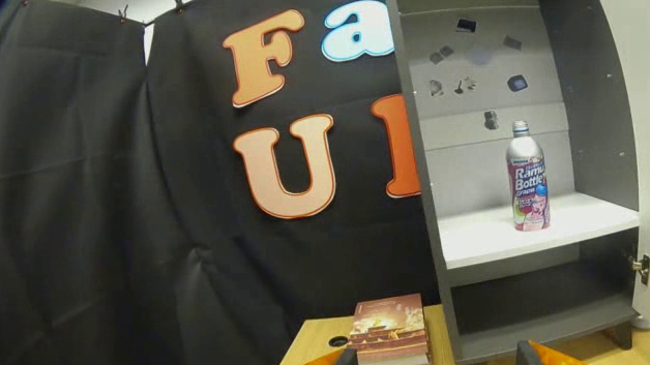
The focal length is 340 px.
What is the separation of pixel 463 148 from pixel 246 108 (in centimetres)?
67.2

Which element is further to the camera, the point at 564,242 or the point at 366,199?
the point at 366,199

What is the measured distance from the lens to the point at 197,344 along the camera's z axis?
0.919m

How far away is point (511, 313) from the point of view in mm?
522

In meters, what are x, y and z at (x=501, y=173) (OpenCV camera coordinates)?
(0.392, -0.028, 0.677)

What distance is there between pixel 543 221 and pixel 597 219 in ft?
0.328

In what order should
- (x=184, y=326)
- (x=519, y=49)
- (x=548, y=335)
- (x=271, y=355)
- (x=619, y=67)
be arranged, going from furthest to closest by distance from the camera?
(x=271, y=355)
(x=184, y=326)
(x=519, y=49)
(x=548, y=335)
(x=619, y=67)

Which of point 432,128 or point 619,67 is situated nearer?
point 619,67

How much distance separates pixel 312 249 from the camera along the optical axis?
40.54 inches

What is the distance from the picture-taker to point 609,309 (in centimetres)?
39.7

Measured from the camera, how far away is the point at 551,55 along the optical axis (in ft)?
1.996

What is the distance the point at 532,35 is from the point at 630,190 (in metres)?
0.482

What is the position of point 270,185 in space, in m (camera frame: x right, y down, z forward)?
(-0.171, 0.009, 1.031)

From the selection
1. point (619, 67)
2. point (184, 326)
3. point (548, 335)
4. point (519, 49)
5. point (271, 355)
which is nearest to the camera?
point (619, 67)

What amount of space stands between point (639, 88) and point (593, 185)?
31.1 centimetres

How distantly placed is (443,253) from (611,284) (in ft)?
1.296

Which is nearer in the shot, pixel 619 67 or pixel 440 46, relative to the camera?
pixel 619 67

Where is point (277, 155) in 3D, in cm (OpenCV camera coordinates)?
(-14.6, -9.1, 101.0)

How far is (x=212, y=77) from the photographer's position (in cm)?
103.7

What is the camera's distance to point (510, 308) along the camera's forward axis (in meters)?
0.541

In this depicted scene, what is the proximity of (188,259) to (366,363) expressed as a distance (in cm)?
70.5

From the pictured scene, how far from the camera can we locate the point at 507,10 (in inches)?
24.35

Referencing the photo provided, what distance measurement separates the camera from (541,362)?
9.6 centimetres
